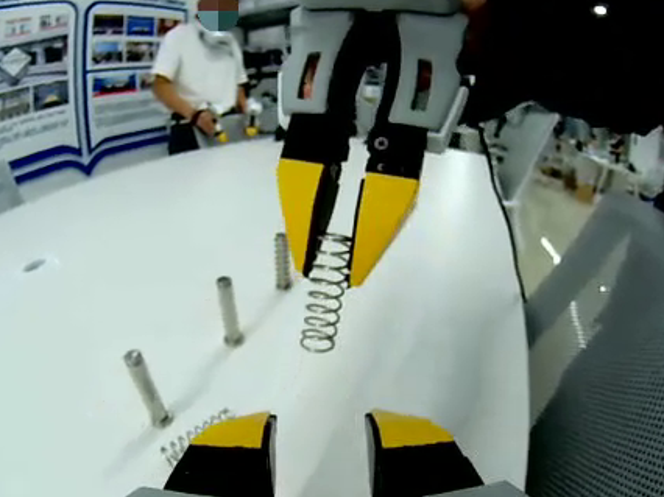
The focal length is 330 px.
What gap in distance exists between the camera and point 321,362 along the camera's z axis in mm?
238

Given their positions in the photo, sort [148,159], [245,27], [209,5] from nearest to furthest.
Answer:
1. [209,5]
2. [148,159]
3. [245,27]

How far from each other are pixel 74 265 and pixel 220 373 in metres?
0.305

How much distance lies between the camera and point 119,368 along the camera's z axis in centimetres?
20.7

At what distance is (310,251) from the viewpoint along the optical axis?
13.6 centimetres

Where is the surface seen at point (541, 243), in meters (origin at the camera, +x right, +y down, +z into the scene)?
(1.655, -0.049, 2.228)

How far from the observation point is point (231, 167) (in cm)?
90.9

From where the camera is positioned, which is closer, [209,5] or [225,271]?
[225,271]

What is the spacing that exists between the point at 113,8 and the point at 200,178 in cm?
201.6

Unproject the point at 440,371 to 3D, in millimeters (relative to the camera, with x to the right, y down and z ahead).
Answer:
(84, 93, 230)

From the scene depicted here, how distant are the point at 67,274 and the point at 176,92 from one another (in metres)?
1.339

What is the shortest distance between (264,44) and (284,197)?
3423 millimetres

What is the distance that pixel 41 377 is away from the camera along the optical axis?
0.175 meters

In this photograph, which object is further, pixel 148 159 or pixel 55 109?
pixel 148 159

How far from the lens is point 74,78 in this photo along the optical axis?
1432 mm

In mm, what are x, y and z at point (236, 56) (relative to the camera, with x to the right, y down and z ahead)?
(-510, -1061, 1543)

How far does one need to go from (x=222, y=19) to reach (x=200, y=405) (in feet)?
5.711

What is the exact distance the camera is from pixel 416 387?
0.217 metres

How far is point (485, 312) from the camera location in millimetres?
302

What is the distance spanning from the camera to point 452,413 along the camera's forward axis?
0.632 feet

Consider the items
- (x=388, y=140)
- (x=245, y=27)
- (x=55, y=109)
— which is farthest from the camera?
(x=245, y=27)

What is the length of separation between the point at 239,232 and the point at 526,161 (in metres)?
0.985

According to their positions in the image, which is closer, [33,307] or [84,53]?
[33,307]
